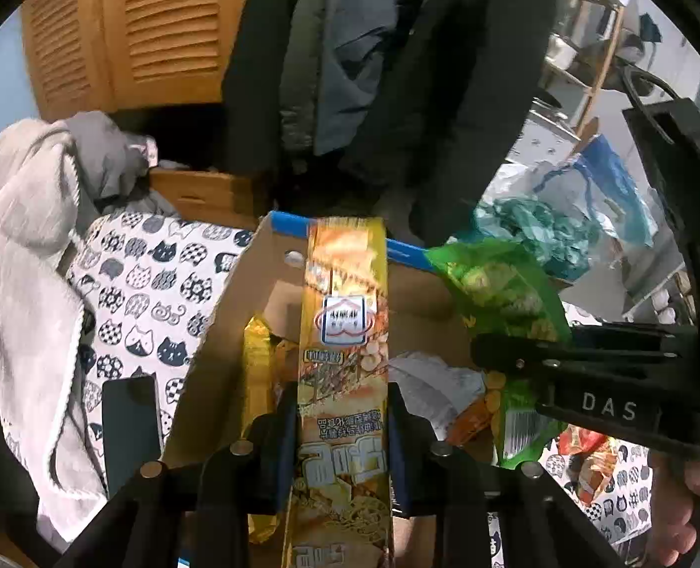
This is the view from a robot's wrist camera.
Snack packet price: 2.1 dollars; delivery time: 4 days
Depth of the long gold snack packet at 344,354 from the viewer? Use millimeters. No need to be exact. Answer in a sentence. That's 110 mm.
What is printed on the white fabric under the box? The white fabric is printed with cartoon cat faces in black, grey and white.
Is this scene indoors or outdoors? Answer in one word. Indoors
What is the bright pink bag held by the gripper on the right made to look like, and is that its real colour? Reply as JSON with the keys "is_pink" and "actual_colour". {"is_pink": false, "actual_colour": "green"}
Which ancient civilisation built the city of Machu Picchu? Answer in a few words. The Inca civilisation
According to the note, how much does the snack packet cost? The snack packet costs 2.1 dollars.
